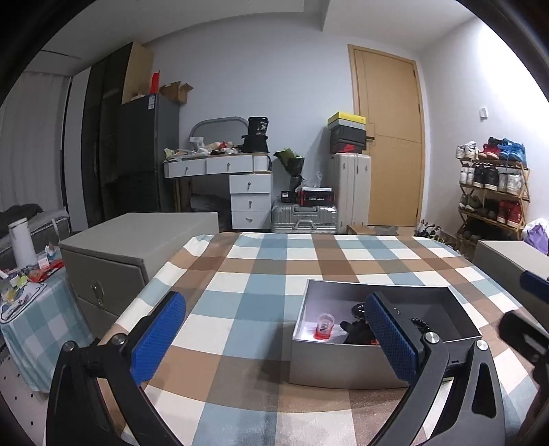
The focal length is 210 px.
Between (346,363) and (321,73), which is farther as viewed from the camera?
(321,73)

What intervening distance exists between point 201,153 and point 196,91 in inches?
36.57

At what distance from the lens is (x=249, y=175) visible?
1640 millimetres

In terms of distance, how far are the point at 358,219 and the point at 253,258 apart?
4.742 ft

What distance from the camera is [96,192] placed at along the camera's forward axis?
1.77 m

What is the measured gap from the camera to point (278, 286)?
0.33 m

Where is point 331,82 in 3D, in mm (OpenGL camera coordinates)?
(585, 1572, -1722)

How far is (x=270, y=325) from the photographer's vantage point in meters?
0.24

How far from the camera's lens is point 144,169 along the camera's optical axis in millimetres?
1619

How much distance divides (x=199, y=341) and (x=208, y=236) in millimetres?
344

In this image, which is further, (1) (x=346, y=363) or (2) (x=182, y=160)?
(2) (x=182, y=160)

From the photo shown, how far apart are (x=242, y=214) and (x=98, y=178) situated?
5.845ft

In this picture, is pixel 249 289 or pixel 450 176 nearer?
pixel 249 289

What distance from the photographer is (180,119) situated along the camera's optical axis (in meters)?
1.90

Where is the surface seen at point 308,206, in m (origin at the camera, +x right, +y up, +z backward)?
(0.239, 0.201, -1.472)

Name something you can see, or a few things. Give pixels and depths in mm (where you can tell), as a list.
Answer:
- grey open box (350, 364): 137 mm
- white bottle (22, 245)
- grey cabinet (137, 240): 402 mm

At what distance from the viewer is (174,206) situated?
193.2 centimetres

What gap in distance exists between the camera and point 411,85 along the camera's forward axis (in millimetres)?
1624
